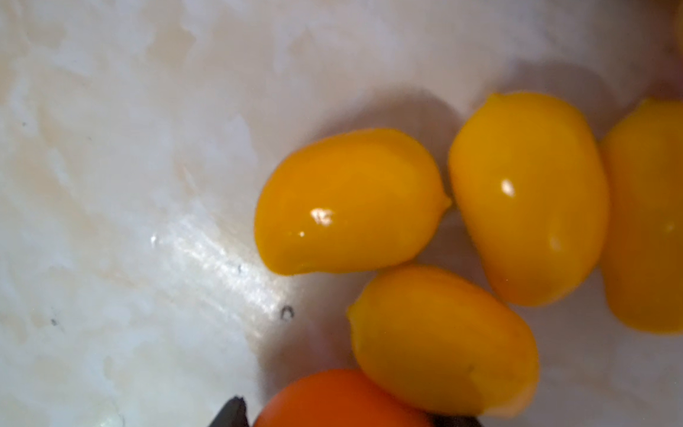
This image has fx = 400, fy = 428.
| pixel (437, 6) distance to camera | 8.1 centimeters |
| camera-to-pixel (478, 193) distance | 7.1 centimeters |
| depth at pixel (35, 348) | 11.2 centimeters |
